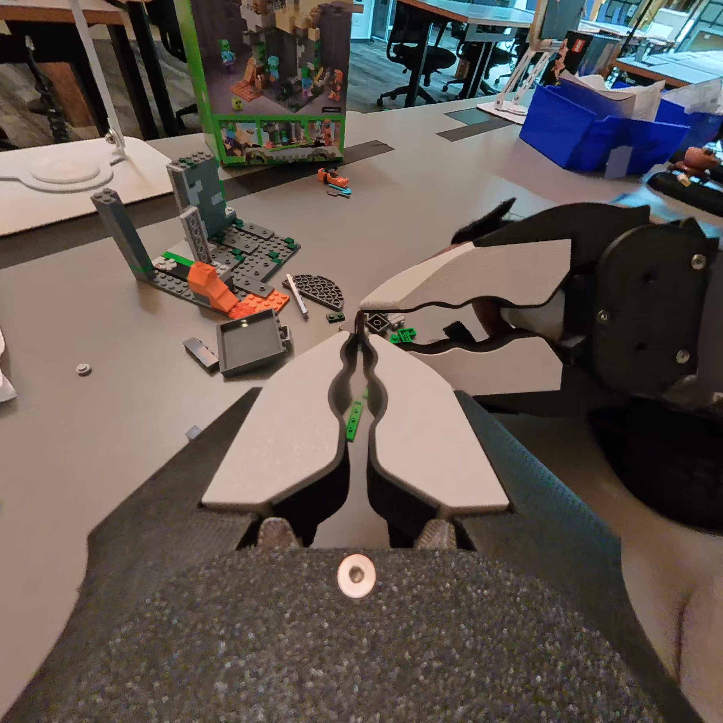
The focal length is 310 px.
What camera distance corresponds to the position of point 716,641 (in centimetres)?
18.1

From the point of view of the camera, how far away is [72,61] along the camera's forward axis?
1096mm

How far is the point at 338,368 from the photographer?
103mm

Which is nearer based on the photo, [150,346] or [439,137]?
[150,346]

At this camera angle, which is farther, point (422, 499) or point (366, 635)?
point (422, 499)

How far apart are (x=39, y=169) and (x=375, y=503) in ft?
1.67

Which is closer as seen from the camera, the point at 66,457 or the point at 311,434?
the point at 311,434

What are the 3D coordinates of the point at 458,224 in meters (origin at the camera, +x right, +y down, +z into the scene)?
(0.137, -0.193, 0.440)

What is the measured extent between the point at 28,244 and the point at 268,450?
37.7 cm

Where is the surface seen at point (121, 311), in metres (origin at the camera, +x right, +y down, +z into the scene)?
(-0.198, -0.041, 0.258)

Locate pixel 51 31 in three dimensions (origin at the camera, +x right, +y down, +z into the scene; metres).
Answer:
(-1.004, -1.071, 1.012)

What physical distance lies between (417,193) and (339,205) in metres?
0.14

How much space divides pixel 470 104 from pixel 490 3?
4.07m

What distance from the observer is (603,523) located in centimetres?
20.5

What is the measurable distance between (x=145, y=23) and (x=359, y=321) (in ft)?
5.16

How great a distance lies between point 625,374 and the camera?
14.1cm

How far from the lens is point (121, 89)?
2329 mm

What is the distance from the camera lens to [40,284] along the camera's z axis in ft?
0.86

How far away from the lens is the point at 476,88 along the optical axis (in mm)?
3359

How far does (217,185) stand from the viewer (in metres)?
0.31

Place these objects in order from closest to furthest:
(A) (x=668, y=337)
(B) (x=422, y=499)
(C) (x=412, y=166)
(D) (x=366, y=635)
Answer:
1. (D) (x=366, y=635)
2. (B) (x=422, y=499)
3. (A) (x=668, y=337)
4. (C) (x=412, y=166)

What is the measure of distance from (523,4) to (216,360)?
23.208 feet

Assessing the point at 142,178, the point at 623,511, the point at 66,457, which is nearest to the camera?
the point at 66,457
